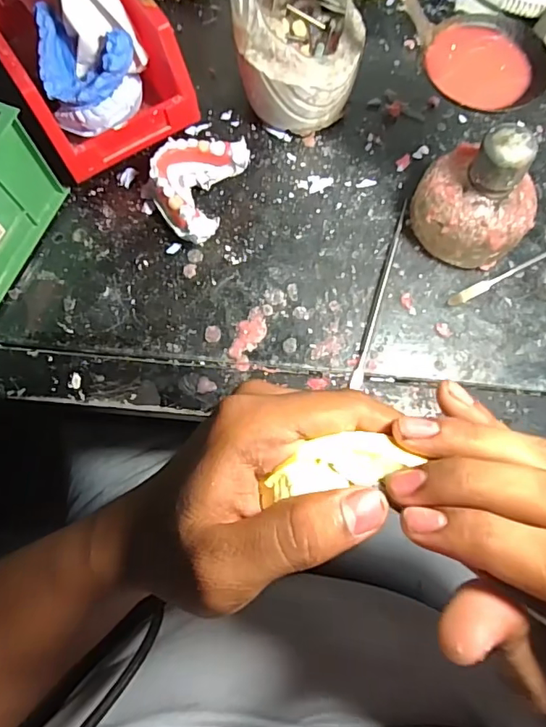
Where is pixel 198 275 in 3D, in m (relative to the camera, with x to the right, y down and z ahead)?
(-0.052, -0.063, 0.351)

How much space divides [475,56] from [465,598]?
0.28m

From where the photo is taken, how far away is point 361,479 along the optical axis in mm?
198

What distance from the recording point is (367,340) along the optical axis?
0.34m

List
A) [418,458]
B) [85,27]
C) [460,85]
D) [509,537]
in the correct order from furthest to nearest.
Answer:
[85,27] → [460,85] → [418,458] → [509,537]

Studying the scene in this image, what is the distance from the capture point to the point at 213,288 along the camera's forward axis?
0.35 metres

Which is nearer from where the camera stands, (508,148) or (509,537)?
(509,537)

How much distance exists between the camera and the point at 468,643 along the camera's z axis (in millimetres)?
162

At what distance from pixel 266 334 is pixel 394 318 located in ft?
0.29

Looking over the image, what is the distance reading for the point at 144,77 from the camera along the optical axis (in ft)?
1.16

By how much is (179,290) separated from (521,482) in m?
0.25

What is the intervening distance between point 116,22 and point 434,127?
0.796 ft

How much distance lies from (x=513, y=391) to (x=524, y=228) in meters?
0.11

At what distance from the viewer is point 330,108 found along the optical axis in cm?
34.9

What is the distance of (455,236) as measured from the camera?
31.8cm

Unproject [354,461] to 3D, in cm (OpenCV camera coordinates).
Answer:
(3.1, 3.7, 19.9)

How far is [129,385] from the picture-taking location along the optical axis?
13.23 inches

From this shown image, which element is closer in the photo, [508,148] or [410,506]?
[410,506]

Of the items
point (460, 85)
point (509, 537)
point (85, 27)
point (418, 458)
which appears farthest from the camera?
point (85, 27)

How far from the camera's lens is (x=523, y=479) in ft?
0.57

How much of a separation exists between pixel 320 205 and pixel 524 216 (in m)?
0.14

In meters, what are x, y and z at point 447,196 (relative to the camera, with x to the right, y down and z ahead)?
(0.111, -0.108, 0.314)
